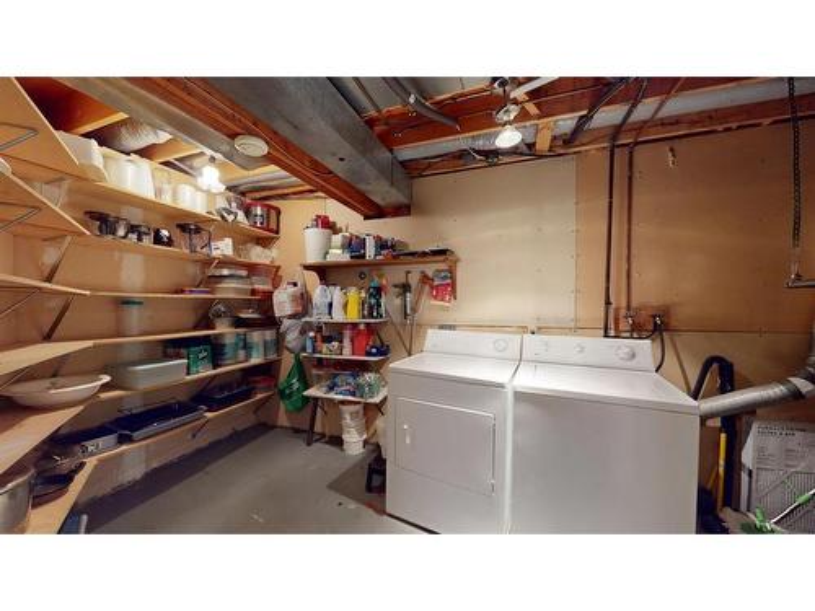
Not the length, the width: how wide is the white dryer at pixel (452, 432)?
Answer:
0.57 meters.
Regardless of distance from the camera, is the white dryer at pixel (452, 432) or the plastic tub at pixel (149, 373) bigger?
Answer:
The white dryer.
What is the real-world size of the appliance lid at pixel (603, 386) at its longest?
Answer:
0.80 meters.
